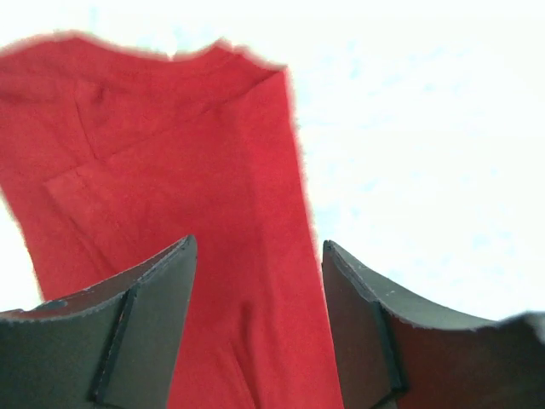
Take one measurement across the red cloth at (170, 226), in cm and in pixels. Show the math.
Physical span ≈ 26.5 cm
Edge pixels: (29, 251), (303, 203)
Span in the image = √((303 − 29)² + (251 − 203)²) = 278 px
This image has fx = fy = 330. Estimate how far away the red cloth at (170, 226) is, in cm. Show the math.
Distance = focal length × physical span / span in the image = 330 × 26.5 / 278 = 31.5 cm
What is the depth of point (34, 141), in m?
0.271
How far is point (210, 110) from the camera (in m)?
0.342
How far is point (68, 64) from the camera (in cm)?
29.0
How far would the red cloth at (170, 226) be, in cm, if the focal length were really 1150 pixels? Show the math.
Distance = focal length × physical span / span in the image = 1150 × 26.5 / 278 = 109.6 cm
